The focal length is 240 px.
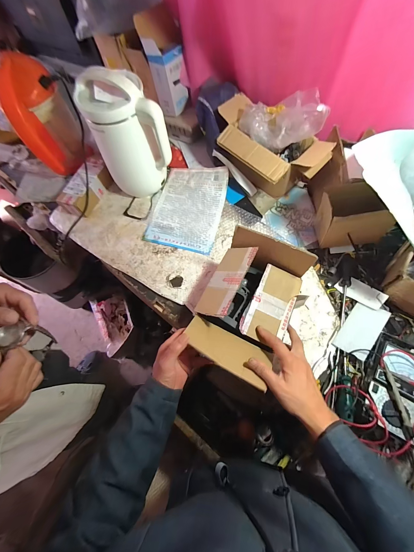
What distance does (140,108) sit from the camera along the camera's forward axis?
52.5 centimetres

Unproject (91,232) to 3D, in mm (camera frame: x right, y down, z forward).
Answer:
(-348, -132, 715)

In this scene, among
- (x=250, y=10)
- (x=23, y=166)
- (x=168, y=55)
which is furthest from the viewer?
(x=23, y=166)

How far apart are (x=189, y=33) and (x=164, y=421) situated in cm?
92.0

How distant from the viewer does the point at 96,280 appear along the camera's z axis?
133.9cm

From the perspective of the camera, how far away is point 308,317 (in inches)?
23.03

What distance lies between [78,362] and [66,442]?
28.69 inches

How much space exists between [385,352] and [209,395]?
1.458ft

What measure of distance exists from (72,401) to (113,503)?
284mm

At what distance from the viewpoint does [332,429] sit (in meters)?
0.35

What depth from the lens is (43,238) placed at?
0.82 m

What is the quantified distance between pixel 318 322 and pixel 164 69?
2.656 ft

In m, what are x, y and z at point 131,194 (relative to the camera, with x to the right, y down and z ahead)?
(-0.241, -0.260, 0.755)

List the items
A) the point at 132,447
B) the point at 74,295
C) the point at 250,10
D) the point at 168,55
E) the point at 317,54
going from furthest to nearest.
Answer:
the point at 74,295, the point at 168,55, the point at 317,54, the point at 250,10, the point at 132,447

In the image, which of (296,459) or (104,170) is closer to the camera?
(296,459)

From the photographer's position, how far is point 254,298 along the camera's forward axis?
50.4cm

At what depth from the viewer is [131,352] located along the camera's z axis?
1.28 meters

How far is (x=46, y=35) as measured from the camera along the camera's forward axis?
0.86 m

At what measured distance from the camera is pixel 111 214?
0.73 meters

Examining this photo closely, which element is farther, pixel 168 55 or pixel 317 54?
pixel 168 55

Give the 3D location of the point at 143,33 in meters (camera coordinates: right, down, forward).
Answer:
(-0.168, -0.643, 0.630)

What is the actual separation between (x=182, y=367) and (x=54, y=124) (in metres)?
0.80

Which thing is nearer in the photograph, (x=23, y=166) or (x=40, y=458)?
(x=40, y=458)
